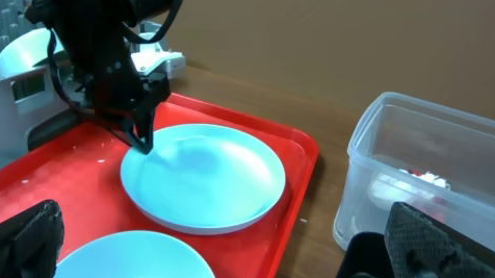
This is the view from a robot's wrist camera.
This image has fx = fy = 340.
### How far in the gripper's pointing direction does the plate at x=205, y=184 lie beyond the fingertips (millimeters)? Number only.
233

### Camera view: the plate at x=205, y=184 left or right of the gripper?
left

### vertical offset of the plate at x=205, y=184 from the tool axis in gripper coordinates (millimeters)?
181 down

